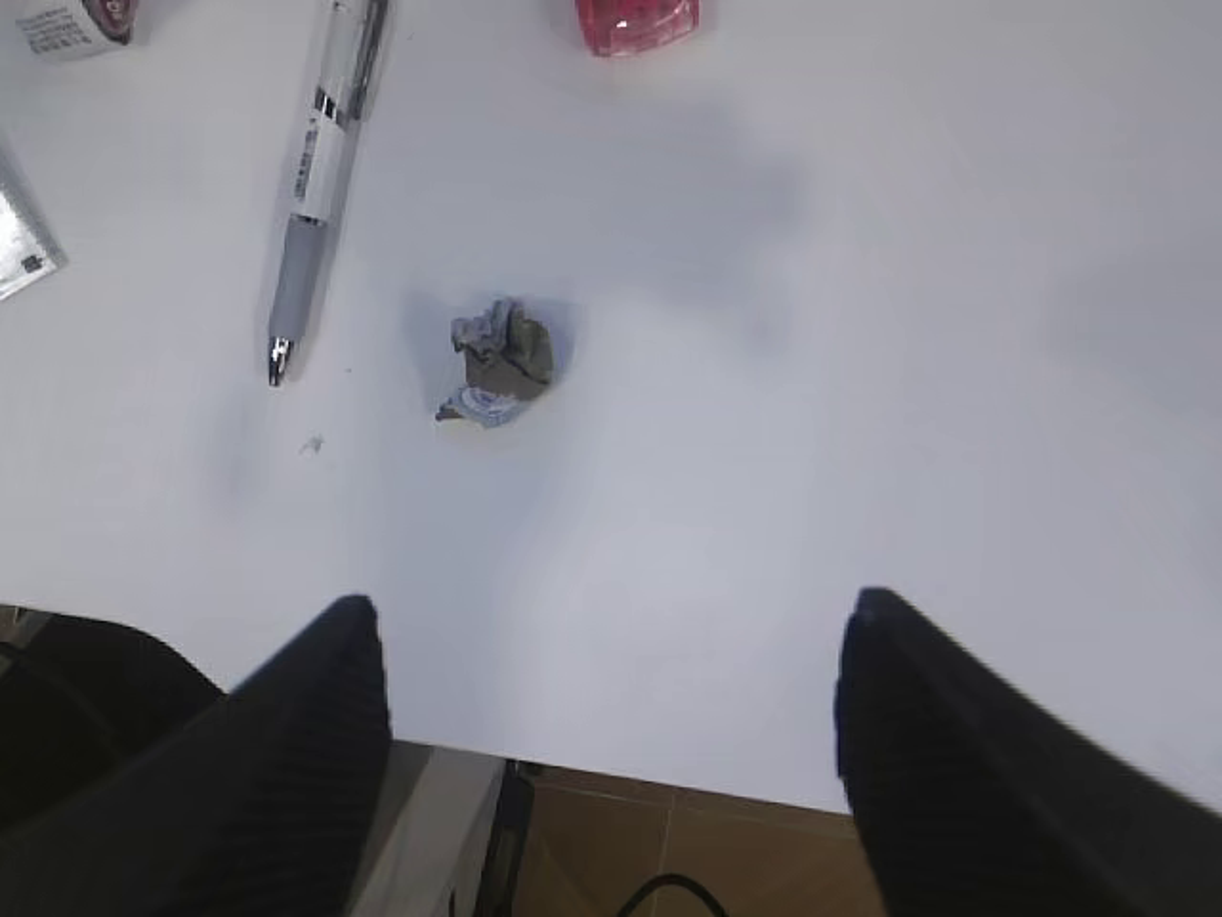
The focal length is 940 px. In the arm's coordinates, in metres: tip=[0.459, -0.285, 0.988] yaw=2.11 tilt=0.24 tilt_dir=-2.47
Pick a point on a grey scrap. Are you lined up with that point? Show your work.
Grey scrap: pixel (503, 344)
Spot straight below the gripper: (614, 389)
Error right in the picture ≈ -0.035 m
Error up in the picture ≈ 0.017 m
Picture right, in the arm's axes = (cos(yaw), sin(yaw)) = (cos(2.11), sin(2.11)) = (-0.513, 0.858)
Picture up, in the arm's axes = (-sin(yaw), cos(yaw)) = (-0.858, -0.513)
Move = error right × picture right + error up × picture up = -0.035 × (-0.513, 0.858) + 0.017 × (-0.858, -0.513) = (0.003, -0.039) m
Goal = tip + move = (0.459, -0.285) + (0.003, -0.039) = (0.462, -0.324) m
Length of the move = √(0.003² + (-0.039)²) = 0.039 m
Lined up (within 0.02 m)? 0.039 ≥ 0.02, so no
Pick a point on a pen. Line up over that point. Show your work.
Pen: pixel (319, 172)
Spot straight below the gripper: (614, 389)
Error right in the picture ≈ -0.094 m
Error up in the picture ≈ 0.070 m
Picture right, in the arm's axes = (cos(yaw), sin(yaw)) = (cos(2.11), sin(2.11)) = (-0.513, 0.858)
Picture up, in the arm's axes = (-sin(yaw), cos(yaw)) = (-0.858, -0.513)
Move = error right × picture right + error up × picture up = -0.094 × (-0.513, 0.858) + 0.070 × (-0.858, -0.513) = (-0.012, -0.117) m
Goal = tip + move = (0.459, -0.285) + (-0.012, -0.117) = (0.447, -0.402) m
Length of the move = √((-0.012)² + (-0.117)²) = 0.118 m
Lined up before the move (within 0.02 m)? 0.118 ≥ 0.02, so no
